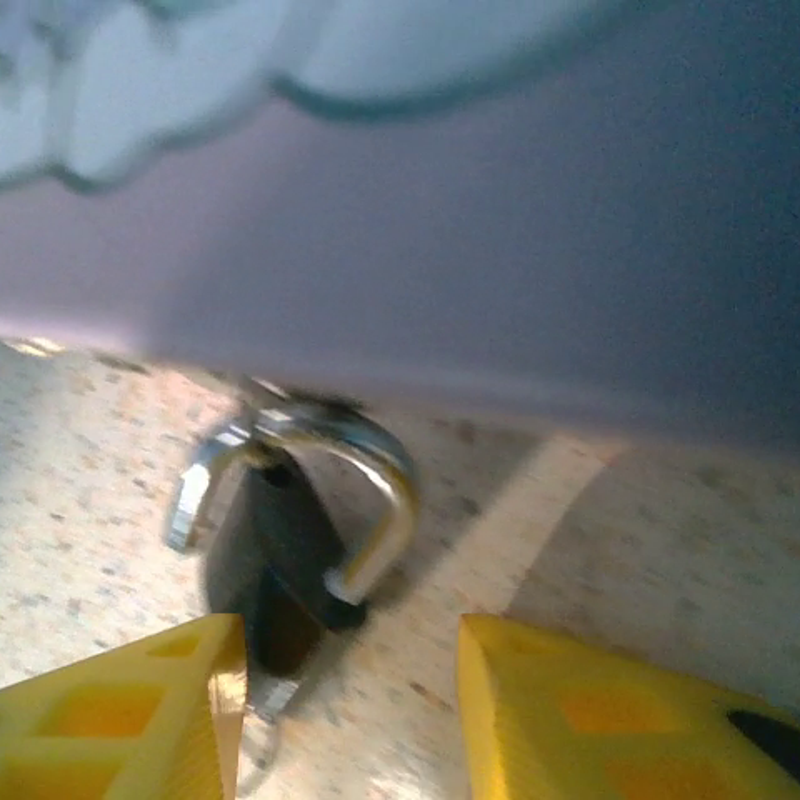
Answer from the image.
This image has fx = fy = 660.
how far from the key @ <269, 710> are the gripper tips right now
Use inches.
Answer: 1.1
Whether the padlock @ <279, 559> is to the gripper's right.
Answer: No.
